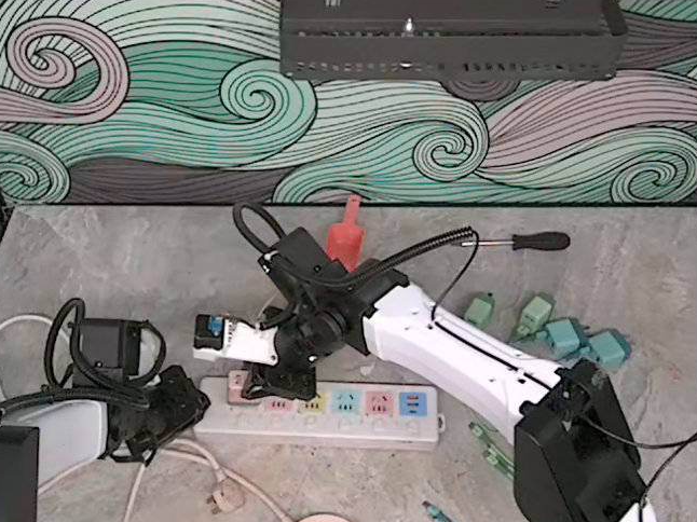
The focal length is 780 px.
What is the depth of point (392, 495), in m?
0.932
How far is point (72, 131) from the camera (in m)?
1.167
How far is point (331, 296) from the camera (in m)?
0.731
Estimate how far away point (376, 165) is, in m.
1.223
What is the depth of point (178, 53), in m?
1.073
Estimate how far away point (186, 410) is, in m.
0.875
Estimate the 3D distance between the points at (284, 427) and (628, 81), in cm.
67.7
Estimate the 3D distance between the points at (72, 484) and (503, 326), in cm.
59.9
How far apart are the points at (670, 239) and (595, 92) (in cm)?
26.3
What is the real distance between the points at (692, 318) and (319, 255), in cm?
60.7
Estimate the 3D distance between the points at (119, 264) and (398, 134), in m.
0.461
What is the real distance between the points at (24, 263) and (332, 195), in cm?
47.9
